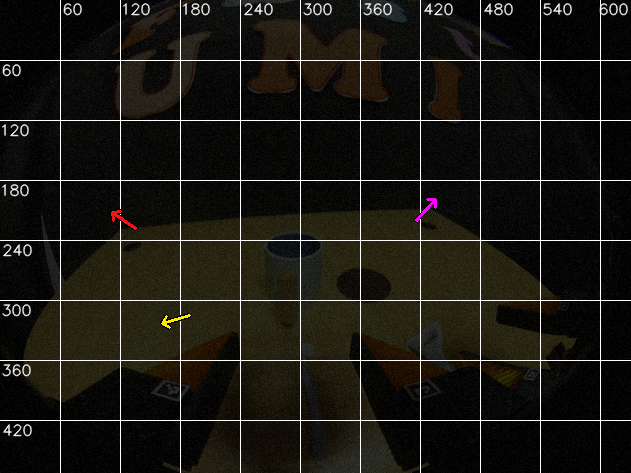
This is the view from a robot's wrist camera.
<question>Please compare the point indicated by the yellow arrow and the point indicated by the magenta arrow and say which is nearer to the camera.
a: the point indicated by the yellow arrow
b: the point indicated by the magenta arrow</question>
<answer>a</answer>
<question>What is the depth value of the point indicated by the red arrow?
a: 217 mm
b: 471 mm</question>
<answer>b</answer>
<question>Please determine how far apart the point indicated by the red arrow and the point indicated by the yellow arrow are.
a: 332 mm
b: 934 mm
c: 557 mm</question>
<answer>c</answer>
